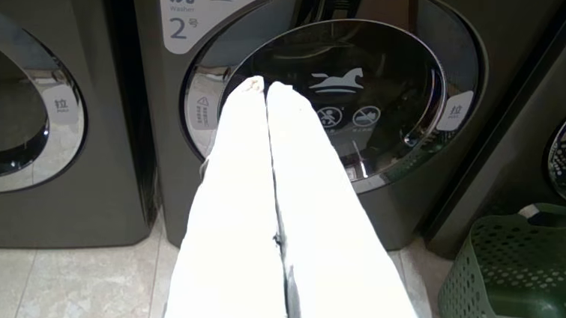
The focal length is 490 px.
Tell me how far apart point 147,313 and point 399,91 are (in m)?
0.814

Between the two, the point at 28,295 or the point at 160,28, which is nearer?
the point at 160,28

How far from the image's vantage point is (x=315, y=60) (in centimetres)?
85.3

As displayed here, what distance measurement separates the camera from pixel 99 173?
41.99 inches

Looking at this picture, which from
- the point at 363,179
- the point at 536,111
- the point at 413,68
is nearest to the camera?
the point at 413,68

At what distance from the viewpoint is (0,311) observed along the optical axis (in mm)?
1193

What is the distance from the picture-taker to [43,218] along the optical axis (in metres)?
1.171

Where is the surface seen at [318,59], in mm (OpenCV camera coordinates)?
(59, -170, 851)

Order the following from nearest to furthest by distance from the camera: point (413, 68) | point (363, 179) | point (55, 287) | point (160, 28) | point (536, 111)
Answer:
point (160, 28)
point (413, 68)
point (536, 111)
point (363, 179)
point (55, 287)

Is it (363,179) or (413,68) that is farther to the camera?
(363,179)

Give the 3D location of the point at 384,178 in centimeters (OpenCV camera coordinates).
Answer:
(21.4, 4.1, 111.4)

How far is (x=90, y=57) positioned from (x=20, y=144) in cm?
29.6

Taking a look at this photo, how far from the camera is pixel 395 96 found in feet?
3.091

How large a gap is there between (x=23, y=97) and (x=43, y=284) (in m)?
0.606

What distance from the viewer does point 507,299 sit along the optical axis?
4.459 feet

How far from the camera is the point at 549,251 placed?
1258 mm

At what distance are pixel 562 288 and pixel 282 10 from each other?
41.61 inches

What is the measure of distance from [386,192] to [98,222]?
0.703 meters

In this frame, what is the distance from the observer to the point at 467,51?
2.817 ft

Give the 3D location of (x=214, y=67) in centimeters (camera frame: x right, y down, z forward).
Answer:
(-11.8, -15.6, 83.3)

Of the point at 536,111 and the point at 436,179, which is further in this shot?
the point at 436,179

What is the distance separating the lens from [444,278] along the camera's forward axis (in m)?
1.412

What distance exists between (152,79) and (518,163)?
0.770m
